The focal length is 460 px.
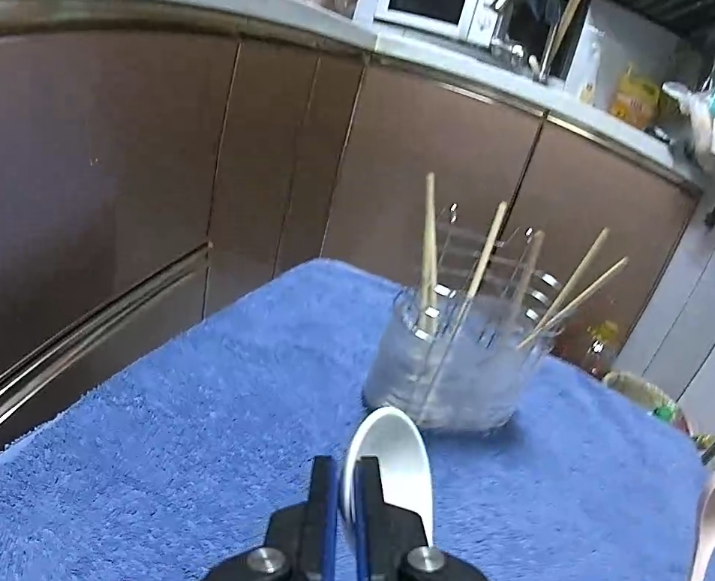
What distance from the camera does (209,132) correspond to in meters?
0.550

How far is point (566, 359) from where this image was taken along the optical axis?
1.059 meters

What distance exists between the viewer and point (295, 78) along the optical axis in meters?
0.723

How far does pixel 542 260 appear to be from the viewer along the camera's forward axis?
1.102 m

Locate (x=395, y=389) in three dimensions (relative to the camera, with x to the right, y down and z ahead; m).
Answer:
(0.029, 0.076, 0.352)

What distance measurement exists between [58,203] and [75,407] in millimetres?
184

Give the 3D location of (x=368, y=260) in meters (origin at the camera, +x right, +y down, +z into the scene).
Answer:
(0.029, -0.081, 1.258)

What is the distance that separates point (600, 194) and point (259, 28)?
845mm

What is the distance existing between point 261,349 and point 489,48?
4.538 ft

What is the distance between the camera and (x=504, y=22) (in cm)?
126.0

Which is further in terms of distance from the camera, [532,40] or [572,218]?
[532,40]

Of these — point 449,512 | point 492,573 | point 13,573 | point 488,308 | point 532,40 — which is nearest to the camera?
point 13,573

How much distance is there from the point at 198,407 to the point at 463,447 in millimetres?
220

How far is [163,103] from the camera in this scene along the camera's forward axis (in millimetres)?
437

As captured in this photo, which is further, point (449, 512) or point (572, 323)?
point (572, 323)

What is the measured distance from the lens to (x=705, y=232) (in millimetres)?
841

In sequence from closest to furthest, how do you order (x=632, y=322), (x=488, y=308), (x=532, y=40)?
1. (x=488, y=308)
2. (x=632, y=322)
3. (x=532, y=40)

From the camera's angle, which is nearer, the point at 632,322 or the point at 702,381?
the point at 702,381

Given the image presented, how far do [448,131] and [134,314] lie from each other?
833 millimetres

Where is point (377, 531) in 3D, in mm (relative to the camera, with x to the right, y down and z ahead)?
(4, 47, 82)

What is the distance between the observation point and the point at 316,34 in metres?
0.709

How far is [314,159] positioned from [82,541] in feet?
2.888

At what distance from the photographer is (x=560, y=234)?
106.1 cm
